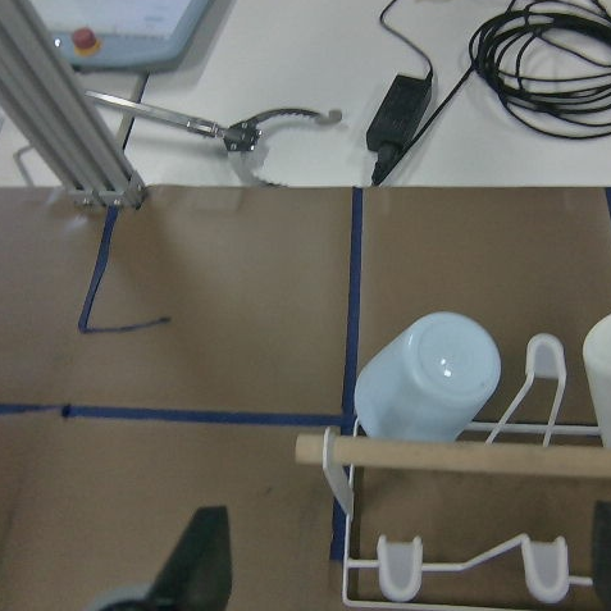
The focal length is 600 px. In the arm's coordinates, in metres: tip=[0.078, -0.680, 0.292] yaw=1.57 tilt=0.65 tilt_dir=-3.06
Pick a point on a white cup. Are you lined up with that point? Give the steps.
White cup: pixel (419, 392)
Where the gripper would land if it went straight down: (414, 602)
Offset right in the picture ≈ 0.008 m
Offset up in the picture ≈ 0.089 m
Picture right, in the arm's axes = (cos(yaw), sin(yaw)) = (cos(1.57), sin(1.57)) = (0.001, 1.000)
Picture up, in the arm's axes = (-sin(yaw), cos(yaw)) = (-1.000, 0.001)
Move = offset right × picture right + offset up × picture up = 0.008 × (0.001, 1.000) + 0.089 × (-1.000, 0.001) = (-0.089, 0.008) m
Target = tip + move = (0.078, -0.680) + (-0.089, 0.008) = (-0.011, -0.672) m
Length of the move = √((-0.089)² + 0.008²) = 0.089 m
Lined up (within 0.02 m)? 0.089 ≥ 0.02, so no
